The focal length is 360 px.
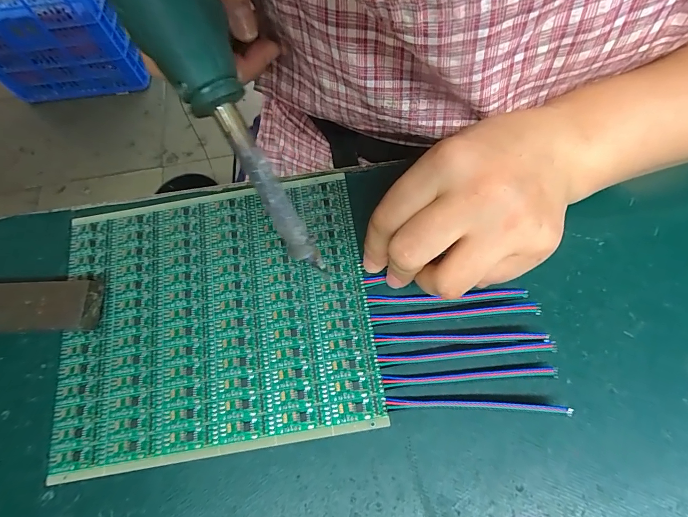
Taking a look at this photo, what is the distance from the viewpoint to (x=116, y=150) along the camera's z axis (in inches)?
51.90

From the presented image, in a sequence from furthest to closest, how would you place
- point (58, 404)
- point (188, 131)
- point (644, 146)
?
1. point (188, 131)
2. point (58, 404)
3. point (644, 146)

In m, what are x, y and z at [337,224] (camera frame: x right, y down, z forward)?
(-0.004, -0.023, 0.241)

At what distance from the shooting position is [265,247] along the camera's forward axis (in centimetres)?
23.8

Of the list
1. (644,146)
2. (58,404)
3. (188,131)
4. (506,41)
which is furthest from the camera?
(188,131)

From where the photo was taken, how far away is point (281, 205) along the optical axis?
0.18 meters

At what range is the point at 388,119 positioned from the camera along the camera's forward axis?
23.5 cm

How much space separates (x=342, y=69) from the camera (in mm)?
213

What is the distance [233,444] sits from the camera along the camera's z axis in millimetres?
201

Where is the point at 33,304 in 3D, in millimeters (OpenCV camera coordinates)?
(-186, 28, 214)

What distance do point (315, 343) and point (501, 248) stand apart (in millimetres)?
118

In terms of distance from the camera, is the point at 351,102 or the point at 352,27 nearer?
the point at 352,27

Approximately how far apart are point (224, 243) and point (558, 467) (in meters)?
0.23

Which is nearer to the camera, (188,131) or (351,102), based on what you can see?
(351,102)

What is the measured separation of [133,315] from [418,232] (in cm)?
18.5

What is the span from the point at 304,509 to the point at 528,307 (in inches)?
6.53

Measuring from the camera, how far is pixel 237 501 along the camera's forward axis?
192 millimetres

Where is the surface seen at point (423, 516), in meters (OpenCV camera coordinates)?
(0.041, 0.134, 0.185)

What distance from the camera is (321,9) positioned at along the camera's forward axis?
191mm

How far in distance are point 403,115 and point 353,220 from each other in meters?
0.07

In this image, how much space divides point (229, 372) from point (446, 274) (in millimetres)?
138

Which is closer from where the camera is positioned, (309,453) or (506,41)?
(506,41)

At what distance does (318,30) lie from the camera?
0.20 m
